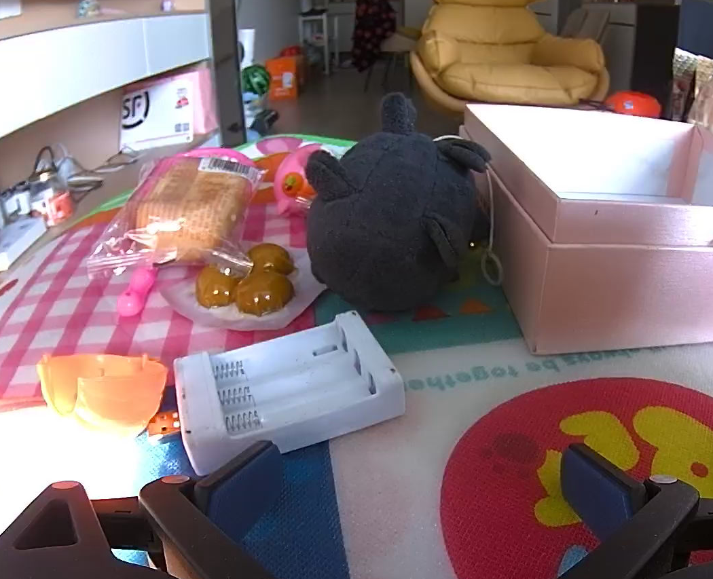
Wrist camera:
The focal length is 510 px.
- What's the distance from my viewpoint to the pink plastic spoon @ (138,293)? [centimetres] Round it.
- approx. 25 cm
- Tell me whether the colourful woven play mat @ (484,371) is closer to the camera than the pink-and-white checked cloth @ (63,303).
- yes
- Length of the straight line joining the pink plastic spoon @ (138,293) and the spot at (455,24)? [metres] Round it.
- approx. 2.19 m
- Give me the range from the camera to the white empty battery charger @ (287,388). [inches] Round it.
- approx. 7 in
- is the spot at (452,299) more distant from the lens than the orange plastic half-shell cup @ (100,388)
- yes
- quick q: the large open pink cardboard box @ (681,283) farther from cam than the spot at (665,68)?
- no
